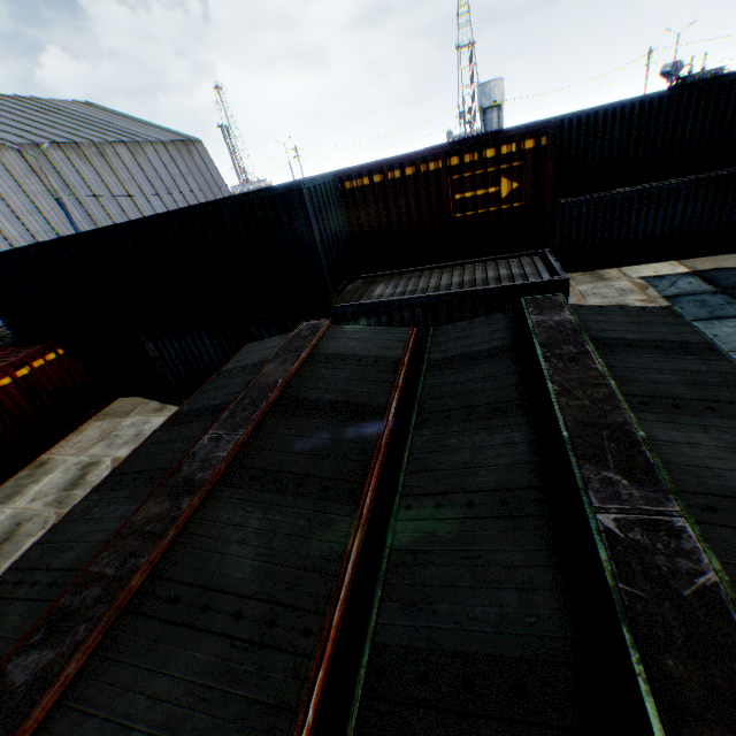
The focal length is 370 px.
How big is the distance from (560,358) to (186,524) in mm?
3918

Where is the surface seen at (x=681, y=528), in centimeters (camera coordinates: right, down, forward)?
(181, 93, 213)

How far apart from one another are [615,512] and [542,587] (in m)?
0.66

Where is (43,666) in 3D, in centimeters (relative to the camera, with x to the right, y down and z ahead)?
(-196, 180, 221)

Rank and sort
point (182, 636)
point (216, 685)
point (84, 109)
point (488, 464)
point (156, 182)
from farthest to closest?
point (84, 109)
point (156, 182)
point (488, 464)
point (182, 636)
point (216, 685)

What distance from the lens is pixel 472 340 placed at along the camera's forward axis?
5137 millimetres

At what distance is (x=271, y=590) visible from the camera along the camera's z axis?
263cm

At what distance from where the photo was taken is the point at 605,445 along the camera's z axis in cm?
276

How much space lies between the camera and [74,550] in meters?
3.31

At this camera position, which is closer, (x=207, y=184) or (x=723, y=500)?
(x=723, y=500)

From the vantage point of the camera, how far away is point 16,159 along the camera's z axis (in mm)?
22359

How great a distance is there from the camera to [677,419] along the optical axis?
311 cm

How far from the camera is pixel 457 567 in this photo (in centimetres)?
248

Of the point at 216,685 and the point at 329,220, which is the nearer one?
the point at 216,685

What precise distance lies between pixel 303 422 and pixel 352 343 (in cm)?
197

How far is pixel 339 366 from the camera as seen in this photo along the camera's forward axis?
525 centimetres

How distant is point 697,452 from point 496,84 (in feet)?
236

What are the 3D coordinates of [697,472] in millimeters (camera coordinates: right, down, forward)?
(2355, 744, 2631)

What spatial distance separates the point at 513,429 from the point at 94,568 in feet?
11.7

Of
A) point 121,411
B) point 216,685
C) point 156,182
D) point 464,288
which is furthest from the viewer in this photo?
point 156,182

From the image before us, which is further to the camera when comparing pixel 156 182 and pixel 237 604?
pixel 156 182

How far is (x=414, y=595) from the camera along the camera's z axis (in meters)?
2.43

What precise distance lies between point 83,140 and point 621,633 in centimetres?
3773
